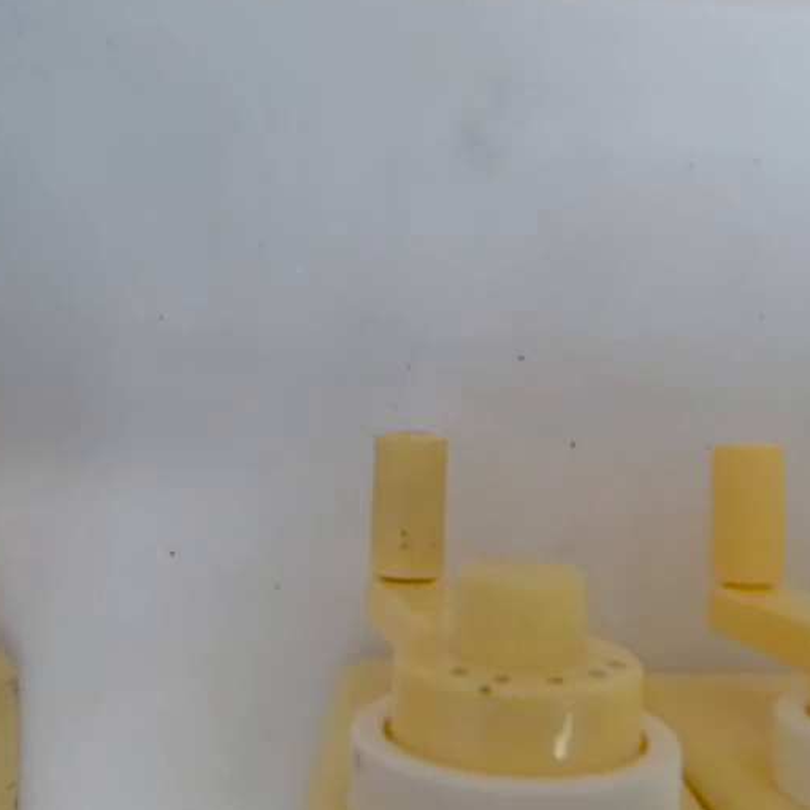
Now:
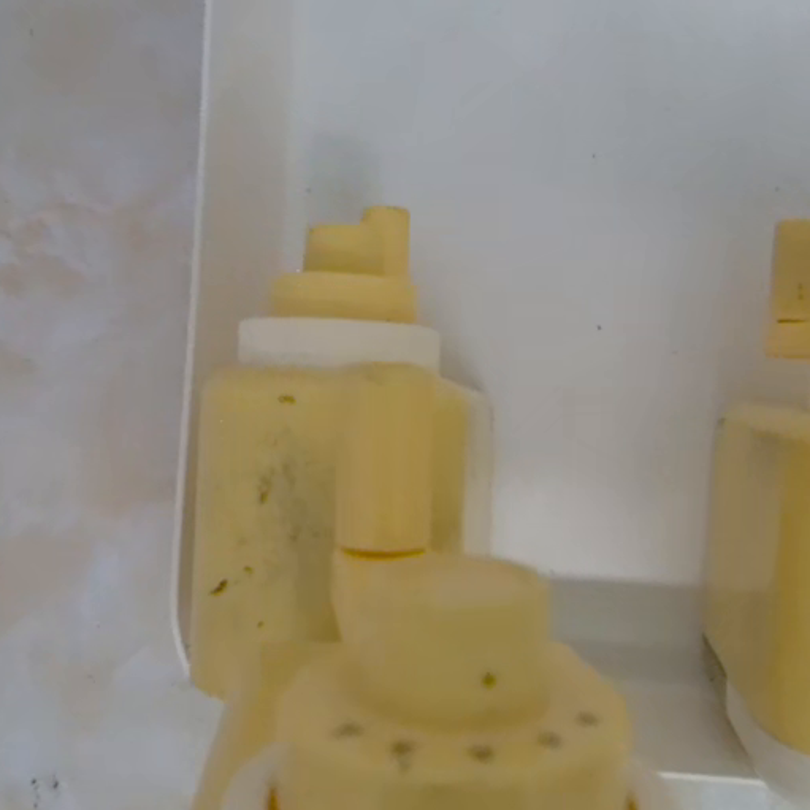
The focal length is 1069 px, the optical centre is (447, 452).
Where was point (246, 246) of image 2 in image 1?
out of view
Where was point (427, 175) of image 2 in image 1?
out of view
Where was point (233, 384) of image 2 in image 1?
out of view
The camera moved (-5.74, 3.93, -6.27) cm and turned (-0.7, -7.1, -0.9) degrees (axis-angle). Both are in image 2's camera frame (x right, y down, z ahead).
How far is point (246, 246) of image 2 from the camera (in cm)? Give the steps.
In image 1: out of view, so can't triangulate
Depth ≈ 22.9 cm
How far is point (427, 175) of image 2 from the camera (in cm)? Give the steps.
In image 1: out of view, so can't triangulate
Depth ≈ 24.5 cm
